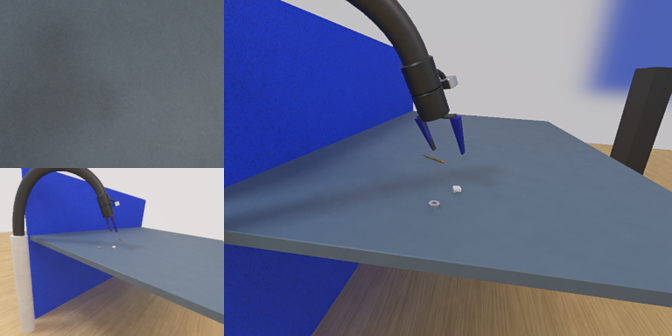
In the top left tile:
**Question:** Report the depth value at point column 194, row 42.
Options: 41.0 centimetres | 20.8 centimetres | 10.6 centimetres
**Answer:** 41.0 centimetres

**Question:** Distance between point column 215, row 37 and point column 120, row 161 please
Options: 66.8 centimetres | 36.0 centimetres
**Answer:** 36.0 centimetres

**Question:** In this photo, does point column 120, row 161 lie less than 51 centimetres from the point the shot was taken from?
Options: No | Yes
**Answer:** Yes

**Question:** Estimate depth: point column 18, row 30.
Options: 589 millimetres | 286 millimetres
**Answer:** 286 millimetres

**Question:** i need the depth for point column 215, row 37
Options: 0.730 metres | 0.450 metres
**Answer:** 0.450 metres

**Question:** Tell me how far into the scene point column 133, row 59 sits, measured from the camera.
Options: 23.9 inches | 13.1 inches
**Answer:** 13.1 inches

